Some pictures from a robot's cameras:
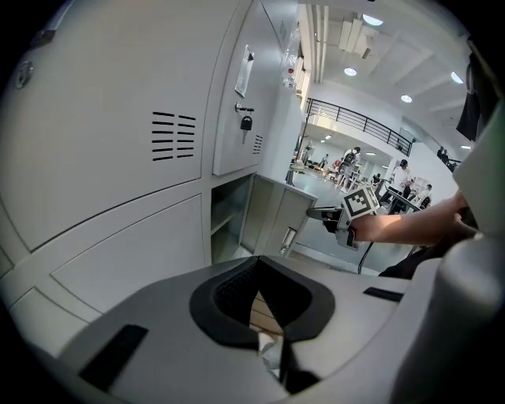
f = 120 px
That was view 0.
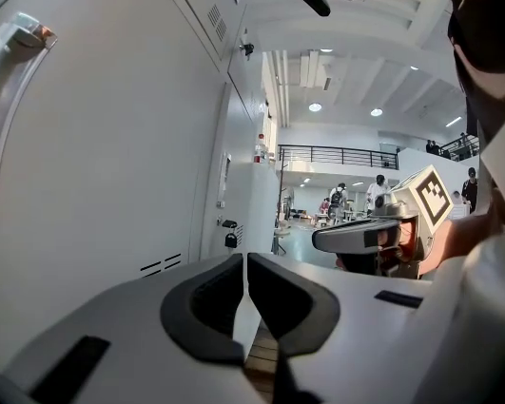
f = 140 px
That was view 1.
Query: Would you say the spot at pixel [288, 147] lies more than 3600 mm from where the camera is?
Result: yes
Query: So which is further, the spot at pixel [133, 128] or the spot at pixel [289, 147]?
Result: the spot at pixel [289, 147]
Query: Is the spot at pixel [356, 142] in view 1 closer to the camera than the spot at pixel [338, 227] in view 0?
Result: no
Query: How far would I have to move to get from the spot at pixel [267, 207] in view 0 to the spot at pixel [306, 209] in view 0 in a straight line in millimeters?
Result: 160 mm
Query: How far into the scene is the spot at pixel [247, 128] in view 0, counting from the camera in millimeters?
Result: 204 mm
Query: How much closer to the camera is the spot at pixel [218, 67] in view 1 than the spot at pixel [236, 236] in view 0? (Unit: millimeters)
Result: 496 mm
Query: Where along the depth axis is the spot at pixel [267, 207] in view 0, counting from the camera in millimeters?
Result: 489 mm
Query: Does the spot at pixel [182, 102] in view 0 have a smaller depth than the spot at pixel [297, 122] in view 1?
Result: yes
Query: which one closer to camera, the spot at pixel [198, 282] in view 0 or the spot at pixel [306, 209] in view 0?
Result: the spot at pixel [198, 282] in view 0
